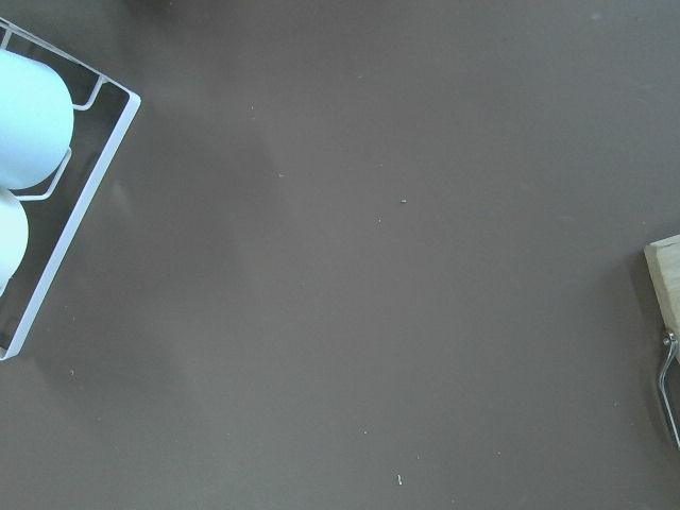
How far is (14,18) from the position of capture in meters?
0.342

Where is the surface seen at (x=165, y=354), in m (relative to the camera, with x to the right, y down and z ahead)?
(-0.127, 0.070, 0.359)

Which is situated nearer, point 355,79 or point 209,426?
point 355,79

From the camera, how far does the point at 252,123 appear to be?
0.338m

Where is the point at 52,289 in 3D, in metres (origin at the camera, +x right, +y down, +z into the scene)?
(-0.210, 0.023, 0.360)

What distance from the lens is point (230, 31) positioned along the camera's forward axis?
1.090ft

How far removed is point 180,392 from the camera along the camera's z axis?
1.183 feet

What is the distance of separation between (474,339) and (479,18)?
0.213 m

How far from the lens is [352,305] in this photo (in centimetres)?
34.5

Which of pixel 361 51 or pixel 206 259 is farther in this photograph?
pixel 206 259

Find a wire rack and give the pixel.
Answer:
(64, 213)

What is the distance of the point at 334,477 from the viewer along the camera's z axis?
0.359 metres

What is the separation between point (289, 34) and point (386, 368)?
0.778 ft

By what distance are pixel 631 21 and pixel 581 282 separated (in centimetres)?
17.0

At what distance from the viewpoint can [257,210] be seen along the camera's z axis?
344mm

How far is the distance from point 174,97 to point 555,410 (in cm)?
34.0

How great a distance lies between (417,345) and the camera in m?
0.345
